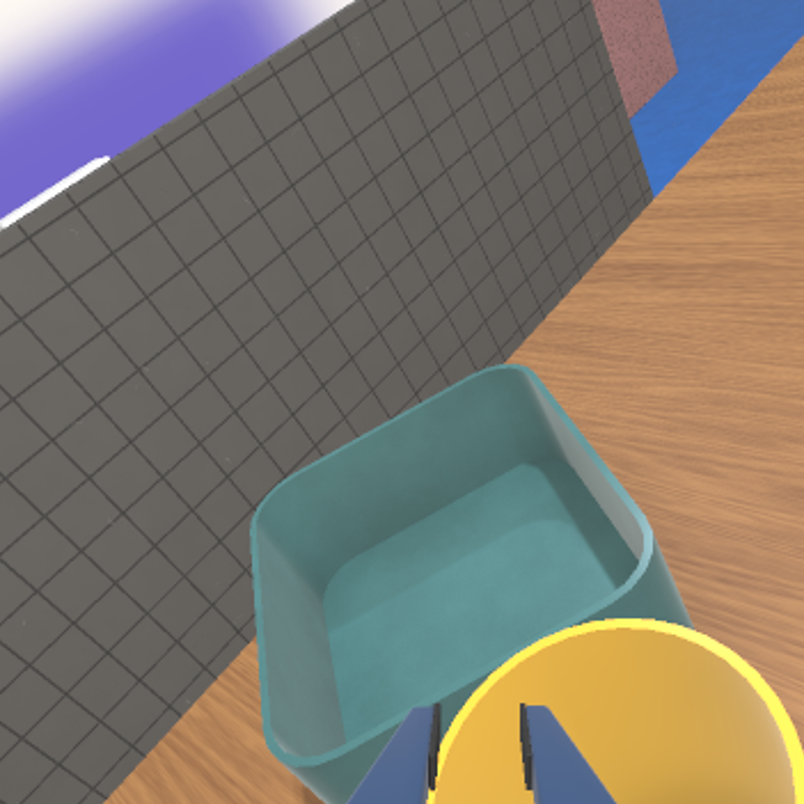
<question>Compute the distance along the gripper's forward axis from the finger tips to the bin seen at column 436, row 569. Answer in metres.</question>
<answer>0.274 m</answer>
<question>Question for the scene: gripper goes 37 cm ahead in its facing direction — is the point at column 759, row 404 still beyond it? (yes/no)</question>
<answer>no</answer>
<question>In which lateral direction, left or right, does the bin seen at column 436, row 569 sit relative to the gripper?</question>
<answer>left</answer>
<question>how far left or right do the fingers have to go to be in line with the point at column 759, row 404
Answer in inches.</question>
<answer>right by 5.8 in</answer>
